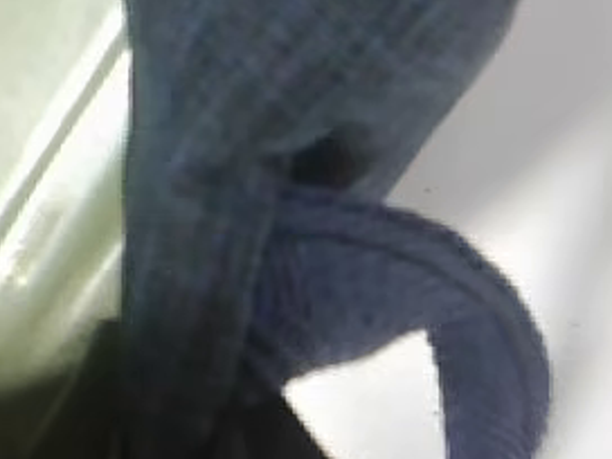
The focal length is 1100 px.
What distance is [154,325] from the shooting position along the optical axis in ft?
0.323

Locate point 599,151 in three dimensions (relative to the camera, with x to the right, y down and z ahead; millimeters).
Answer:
(58, -16, 229)

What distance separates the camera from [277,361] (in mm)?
109

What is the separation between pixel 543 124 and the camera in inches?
9.08

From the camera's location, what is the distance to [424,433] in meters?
0.245

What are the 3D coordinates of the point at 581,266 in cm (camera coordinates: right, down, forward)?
(5.5, 0.7, 23.3)

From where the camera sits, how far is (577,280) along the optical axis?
234 millimetres

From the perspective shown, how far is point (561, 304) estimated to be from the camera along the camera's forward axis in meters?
0.235

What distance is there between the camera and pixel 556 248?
0.234m

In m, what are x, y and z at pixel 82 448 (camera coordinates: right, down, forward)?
(-0.018, 0.018, 0.090)

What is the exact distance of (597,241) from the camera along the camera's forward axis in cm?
23.2

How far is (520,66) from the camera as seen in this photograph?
0.230 metres
